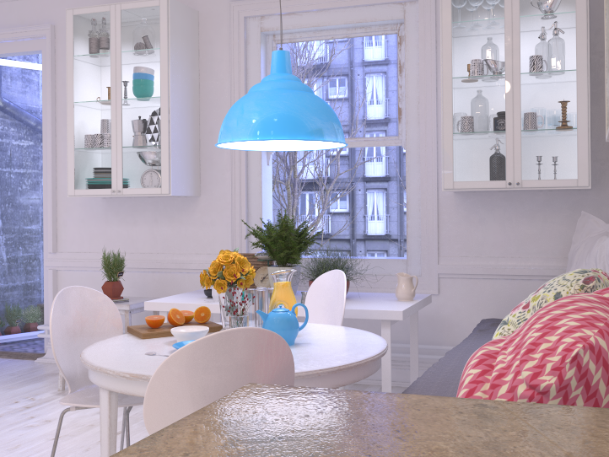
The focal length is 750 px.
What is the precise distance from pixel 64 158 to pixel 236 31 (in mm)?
1677

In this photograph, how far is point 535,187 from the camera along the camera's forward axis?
4.13m

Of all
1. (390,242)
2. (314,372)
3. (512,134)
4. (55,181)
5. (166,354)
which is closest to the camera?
(314,372)

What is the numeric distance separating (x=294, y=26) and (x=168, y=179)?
4.41ft

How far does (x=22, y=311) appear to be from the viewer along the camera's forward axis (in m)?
6.66

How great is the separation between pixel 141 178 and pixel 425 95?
195cm

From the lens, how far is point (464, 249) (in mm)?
4668

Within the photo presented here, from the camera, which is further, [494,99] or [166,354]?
[494,99]

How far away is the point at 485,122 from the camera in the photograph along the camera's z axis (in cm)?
421

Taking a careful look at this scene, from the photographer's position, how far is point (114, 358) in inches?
104

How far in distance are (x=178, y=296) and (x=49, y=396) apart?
103 cm

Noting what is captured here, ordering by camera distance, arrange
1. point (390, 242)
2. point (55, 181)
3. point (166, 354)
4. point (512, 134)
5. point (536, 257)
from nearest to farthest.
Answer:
point (166, 354) → point (512, 134) → point (536, 257) → point (55, 181) → point (390, 242)

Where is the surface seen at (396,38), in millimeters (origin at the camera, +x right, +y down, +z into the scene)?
(616, -1270, 4935)

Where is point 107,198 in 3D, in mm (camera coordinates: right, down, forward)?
(-1456, -223, 5607)

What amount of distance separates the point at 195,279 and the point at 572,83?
112 inches

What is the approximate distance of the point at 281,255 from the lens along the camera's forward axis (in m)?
4.49

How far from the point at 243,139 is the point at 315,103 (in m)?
0.34

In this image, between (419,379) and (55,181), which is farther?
(55,181)

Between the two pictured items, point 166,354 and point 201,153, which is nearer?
point 166,354

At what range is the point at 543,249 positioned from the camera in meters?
4.50

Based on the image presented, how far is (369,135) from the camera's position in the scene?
16.5 feet

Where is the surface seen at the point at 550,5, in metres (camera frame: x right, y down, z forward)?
(1.37, -1.24, 4.06)

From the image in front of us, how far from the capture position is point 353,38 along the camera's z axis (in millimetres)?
5041
